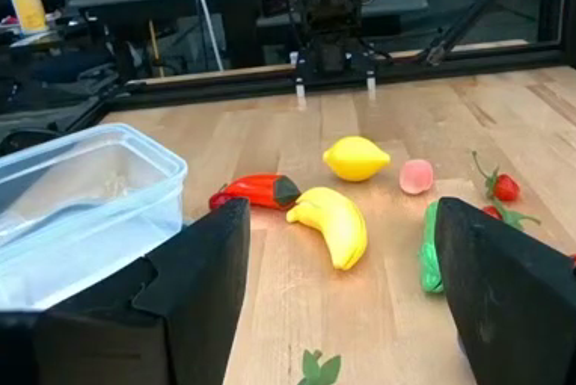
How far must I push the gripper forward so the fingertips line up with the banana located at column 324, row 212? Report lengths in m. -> 0.246 meters
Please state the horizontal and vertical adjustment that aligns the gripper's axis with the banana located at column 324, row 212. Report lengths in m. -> right by 0.007 meters and down by 0.134 meters
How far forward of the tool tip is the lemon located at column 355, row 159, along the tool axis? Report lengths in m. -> 0.330 meters
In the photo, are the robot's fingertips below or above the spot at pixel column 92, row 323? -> above
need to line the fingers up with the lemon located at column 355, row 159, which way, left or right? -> right
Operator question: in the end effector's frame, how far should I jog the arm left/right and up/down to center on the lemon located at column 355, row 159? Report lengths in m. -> right by 0.039 meters and down by 0.124 meters
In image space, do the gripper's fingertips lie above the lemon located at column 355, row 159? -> no
